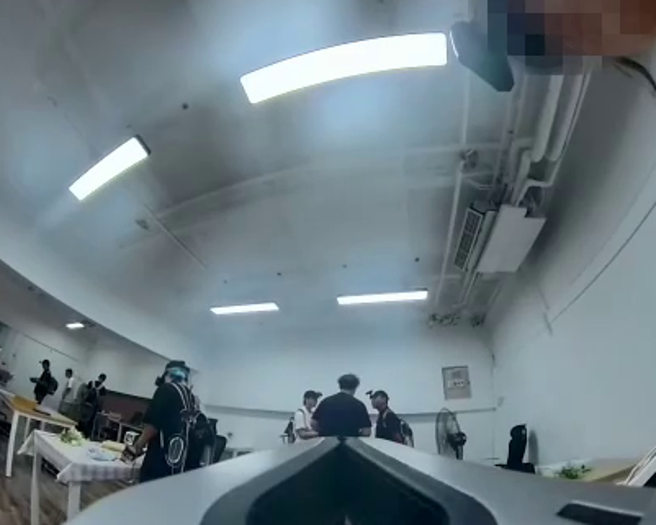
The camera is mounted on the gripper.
1. From where the camera is, is the point at x=323, y=301 the more distant one compared to the point at x=431, y=148? (yes/no)
Yes
2. From where the camera is, is the point at x=399, y=375 the more distant one compared to the point at x=149, y=180? (yes/no)
Yes
3. Please tell me the depth of the point at x=542, y=396 as seen from the camera. Use m.
Somewhere near 2.01 meters.
